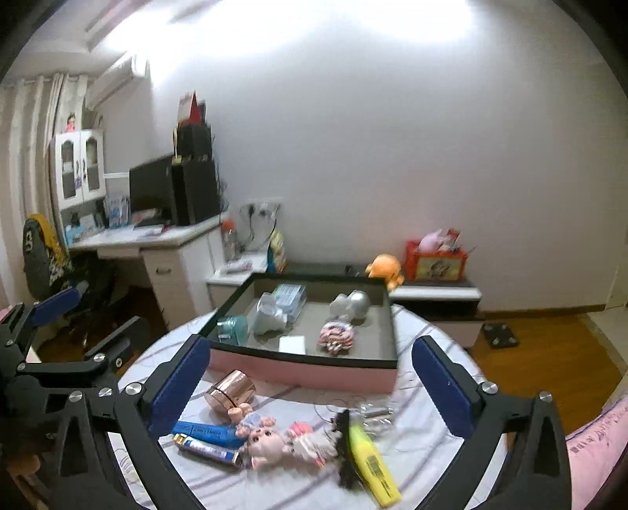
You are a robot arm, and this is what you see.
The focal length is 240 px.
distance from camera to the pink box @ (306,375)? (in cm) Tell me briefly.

Roughly 28.4 cm from the viewpoint.

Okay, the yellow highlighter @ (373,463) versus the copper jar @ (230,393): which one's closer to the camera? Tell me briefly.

Closer: the yellow highlighter

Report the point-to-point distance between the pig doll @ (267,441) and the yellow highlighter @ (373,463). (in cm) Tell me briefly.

roughly 10.7 cm

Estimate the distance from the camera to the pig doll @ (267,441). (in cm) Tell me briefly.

Its depth is about 19.2 cm.

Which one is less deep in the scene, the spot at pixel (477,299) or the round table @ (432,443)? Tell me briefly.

The nearer one is the round table @ (432,443).

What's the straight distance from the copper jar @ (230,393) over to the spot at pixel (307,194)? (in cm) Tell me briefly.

It's about 124.4 cm.

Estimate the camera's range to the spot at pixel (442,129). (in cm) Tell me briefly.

I'd say 104.3 cm.

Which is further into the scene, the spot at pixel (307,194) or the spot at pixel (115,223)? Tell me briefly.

It's the spot at pixel (115,223).

